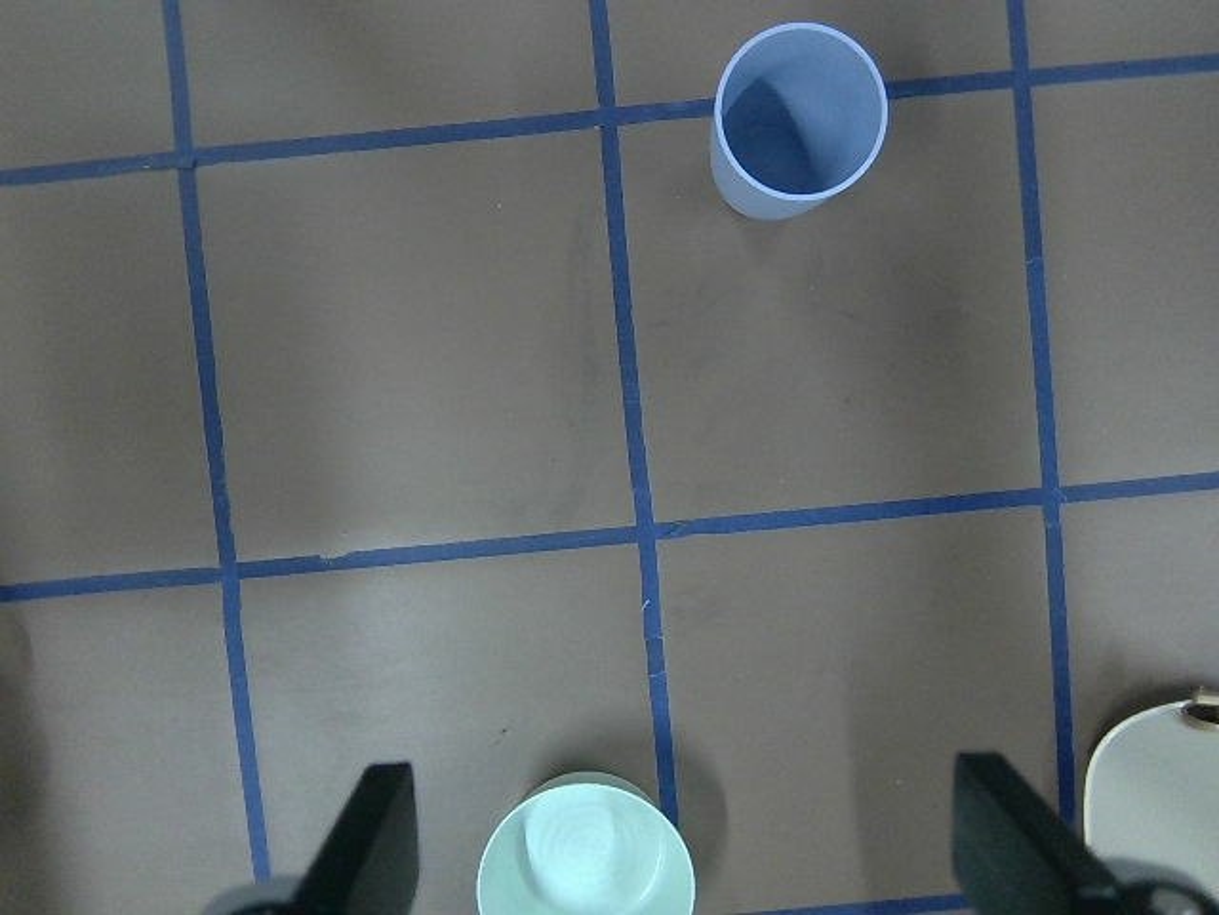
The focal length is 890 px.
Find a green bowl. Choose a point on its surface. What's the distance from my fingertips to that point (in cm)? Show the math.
Where the fingertips would meet: pixel (678, 776), depth ≈ 16.0 cm
Green bowl: pixel (587, 856), depth ≈ 52.5 cm
Ahead = object depth − fingertip depth = 52.5 − 16.0 = 36.5 cm
Right of the fingertips ≈ -2.7 cm
Down from the fingertips ≈ 17.9 cm
Distance = √(ahead² + right² + down²) = √(36.5² + (-2.7)² + 17.9²) = 40.7 cm
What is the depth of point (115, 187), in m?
0.503
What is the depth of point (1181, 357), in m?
0.507
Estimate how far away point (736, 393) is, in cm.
51.0
